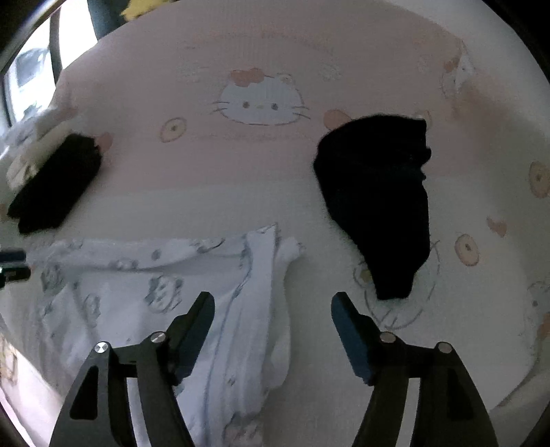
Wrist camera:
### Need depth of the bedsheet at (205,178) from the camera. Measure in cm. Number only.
32.6

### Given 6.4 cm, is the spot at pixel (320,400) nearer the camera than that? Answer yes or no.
no

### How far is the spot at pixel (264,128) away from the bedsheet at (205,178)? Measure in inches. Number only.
6.6

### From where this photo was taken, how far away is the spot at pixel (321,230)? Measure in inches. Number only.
10.3

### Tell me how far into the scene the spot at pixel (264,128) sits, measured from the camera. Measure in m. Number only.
0.392

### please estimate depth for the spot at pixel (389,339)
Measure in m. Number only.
0.070

